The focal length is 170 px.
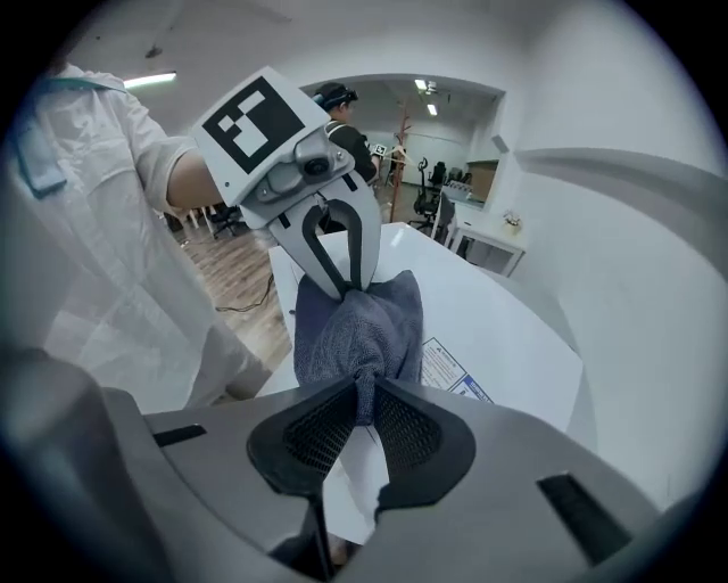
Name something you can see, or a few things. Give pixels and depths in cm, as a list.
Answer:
- cloth (357, 329): 12.5 cm

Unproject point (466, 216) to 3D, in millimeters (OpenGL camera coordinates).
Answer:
(945, 732, -1385)

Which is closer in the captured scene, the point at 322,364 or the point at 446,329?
the point at 322,364

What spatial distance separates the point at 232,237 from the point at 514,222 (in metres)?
3.895

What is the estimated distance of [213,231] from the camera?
2595 mm

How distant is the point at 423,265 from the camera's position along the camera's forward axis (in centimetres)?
27.0

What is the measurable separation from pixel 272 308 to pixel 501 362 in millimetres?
1720

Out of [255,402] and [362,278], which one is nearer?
[255,402]

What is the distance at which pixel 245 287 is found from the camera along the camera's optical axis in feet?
5.508

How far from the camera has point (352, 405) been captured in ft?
0.325

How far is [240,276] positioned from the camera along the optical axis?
5.941 ft

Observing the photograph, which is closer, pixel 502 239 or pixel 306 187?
pixel 306 187

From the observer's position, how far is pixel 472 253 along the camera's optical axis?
2.066 m

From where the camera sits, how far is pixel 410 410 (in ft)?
0.227

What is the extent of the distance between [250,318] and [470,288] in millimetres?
1719

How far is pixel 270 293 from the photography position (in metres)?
1.644

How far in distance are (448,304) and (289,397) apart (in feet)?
0.673

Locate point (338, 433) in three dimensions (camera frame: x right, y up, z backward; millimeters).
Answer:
(-17, -84, -87)
